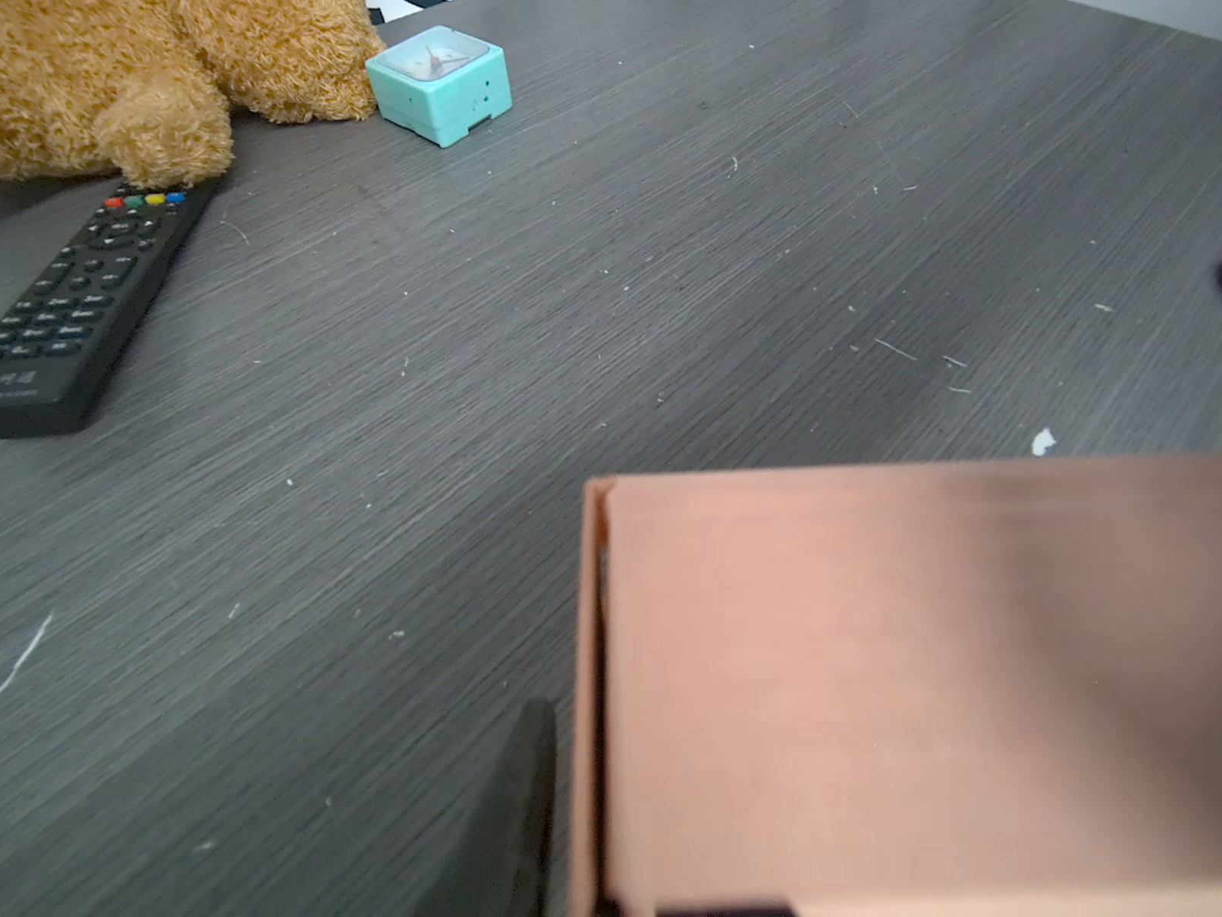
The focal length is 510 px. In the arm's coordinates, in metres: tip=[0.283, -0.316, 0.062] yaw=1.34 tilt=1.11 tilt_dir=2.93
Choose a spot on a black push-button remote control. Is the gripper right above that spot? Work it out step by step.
Black push-button remote control: pixel (25, 387)
Going straight down, the gripper lands at: (600, 767)
Offset right in the image ≈ -0.201 m
Offset up in the image ≈ 0.108 m
Image right, in the arm's axes = (cos(yaw), sin(yaw)) = (cos(1.34), sin(1.34)) = (0.229, 0.973)
Image up, in the arm's axes = (-sin(yaw), cos(yaw)) = (-0.973, 0.229)
Move = offset right × image right + offset up × image up = -0.201 × (0.229, 0.973) + 0.108 × (-0.973, 0.229) = (-0.151, -0.171) m
Goal = tip + move = (0.283, -0.316) + (-0.151, -0.171) = (0.132, -0.487) m
Length of the move = √((-0.151)² + (-0.171)²) = 0.228 m
Lined up (within 0.02 m)? 0.228 ≥ 0.02, so no
